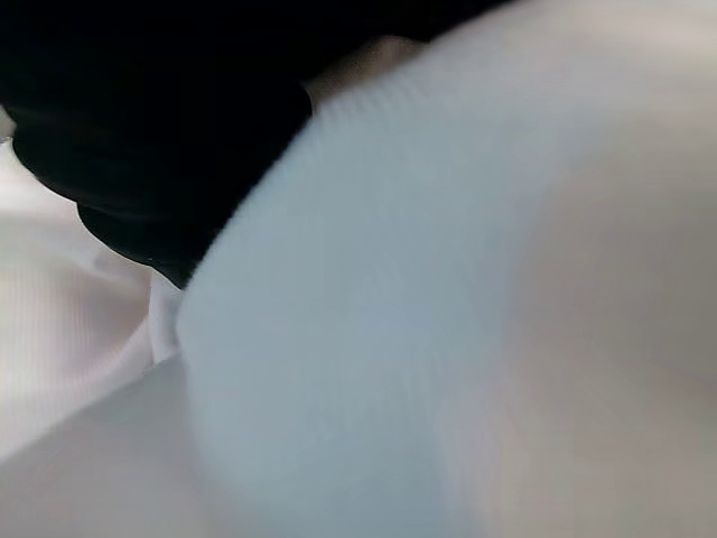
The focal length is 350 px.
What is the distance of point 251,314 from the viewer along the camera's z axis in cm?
5.8

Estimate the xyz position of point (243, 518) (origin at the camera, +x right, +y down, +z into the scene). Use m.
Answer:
(-0.015, 0.035, 0.053)

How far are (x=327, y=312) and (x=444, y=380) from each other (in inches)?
0.79

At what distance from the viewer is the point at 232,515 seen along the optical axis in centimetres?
5.4

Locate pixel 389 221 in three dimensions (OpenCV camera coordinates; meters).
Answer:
(0.007, -0.010, 0.055)

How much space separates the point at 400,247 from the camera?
0.054 meters

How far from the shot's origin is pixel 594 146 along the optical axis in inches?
2.05

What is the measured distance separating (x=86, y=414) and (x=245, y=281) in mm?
41

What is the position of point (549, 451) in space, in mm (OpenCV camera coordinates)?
(28, 22, 48)

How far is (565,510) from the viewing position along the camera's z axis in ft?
0.151

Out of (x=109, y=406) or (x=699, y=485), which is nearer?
(x=699, y=485)

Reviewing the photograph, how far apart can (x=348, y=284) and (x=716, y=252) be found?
0.050 metres

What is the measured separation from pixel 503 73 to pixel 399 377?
0.162 ft

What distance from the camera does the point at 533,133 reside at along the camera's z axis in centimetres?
5.4

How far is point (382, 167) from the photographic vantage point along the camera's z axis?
0.182 feet

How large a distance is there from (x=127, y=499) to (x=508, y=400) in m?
0.063

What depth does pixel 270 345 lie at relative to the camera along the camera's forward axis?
0.057m

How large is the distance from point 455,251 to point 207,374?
0.149 feet

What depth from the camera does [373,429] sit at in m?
0.052
